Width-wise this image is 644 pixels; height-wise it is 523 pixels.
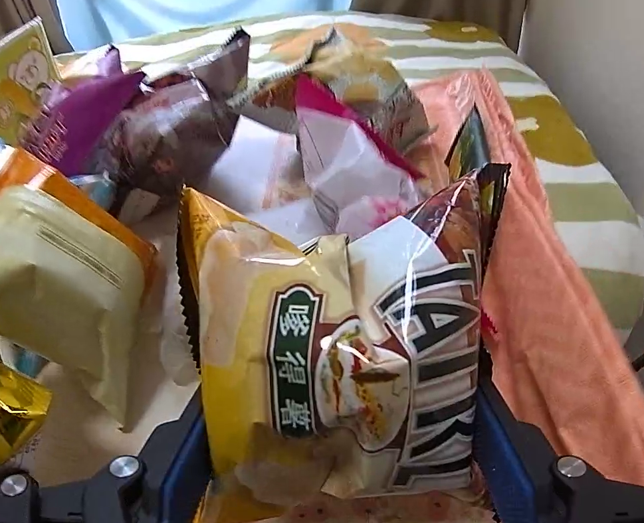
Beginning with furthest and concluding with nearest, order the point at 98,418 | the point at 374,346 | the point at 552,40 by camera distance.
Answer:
1. the point at 552,40
2. the point at 98,418
3. the point at 374,346

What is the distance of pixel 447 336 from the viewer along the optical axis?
0.291 feet

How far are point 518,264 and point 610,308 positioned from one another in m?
0.318

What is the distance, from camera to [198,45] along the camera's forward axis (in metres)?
0.817

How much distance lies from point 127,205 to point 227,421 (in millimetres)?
141

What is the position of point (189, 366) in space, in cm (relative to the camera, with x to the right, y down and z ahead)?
(-5.2, 4.1, 14.9)

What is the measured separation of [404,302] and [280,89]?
14.0cm

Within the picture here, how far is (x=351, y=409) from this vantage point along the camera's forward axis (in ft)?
0.272

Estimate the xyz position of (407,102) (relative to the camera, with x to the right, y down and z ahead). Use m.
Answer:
(0.044, -0.084, 0.199)

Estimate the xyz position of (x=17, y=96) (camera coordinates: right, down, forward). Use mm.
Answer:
(-243, -133, 237)

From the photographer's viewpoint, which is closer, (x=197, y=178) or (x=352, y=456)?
(x=352, y=456)

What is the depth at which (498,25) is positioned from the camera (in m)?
0.889

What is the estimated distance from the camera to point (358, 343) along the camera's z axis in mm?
86

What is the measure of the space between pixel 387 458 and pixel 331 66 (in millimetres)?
177

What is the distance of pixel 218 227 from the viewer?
101 mm

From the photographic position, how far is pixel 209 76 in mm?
186

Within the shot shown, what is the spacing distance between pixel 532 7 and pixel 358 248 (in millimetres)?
1125

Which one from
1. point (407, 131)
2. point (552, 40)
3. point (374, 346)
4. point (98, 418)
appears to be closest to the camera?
point (374, 346)

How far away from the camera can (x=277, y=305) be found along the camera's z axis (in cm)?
9.1

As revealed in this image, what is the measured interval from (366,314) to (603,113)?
781 mm

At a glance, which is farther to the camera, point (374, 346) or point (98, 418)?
point (98, 418)

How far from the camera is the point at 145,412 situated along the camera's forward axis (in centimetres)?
14.0

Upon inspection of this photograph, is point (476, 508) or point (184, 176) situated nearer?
point (476, 508)
